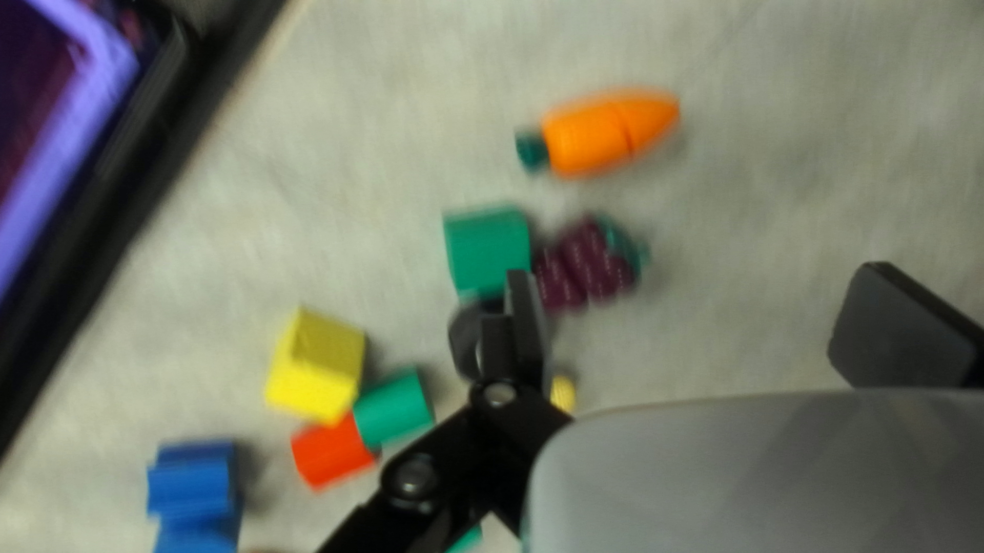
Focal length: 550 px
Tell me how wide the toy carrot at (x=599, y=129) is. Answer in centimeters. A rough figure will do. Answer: Maybe 3cm.
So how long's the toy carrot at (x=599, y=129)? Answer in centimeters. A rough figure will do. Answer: 8cm end to end.
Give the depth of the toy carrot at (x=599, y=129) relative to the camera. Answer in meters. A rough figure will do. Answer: Around 0.25m.
